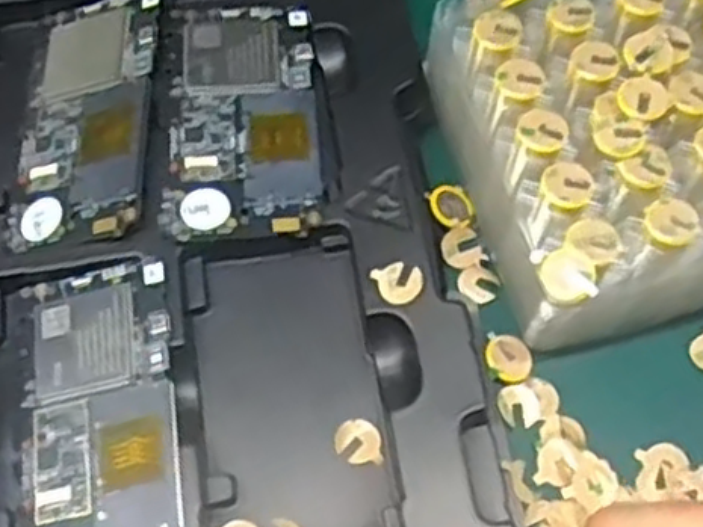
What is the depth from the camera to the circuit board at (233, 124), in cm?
41.8
